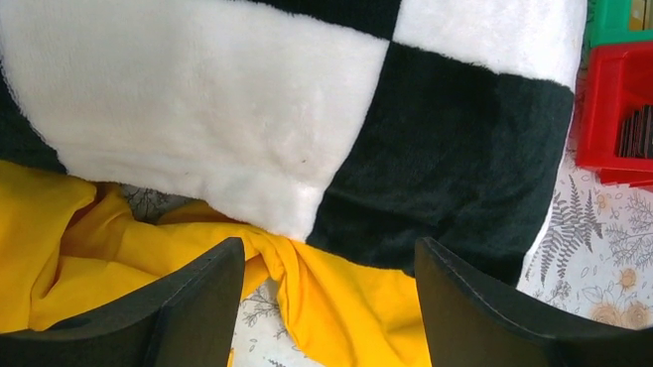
In a straight line, how far is the yellow cloth seen at (351, 306) from the fingertips, in centimeters? A rough figure will do. Number only.
16

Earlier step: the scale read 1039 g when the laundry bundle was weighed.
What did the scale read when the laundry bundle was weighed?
The scale read 1039 g.

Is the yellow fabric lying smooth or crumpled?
Crumpled

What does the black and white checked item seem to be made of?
It seems to be made of soft, plush fabric.

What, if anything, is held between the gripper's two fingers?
Nothing appears to be gripped, as the fingers are spread apart.

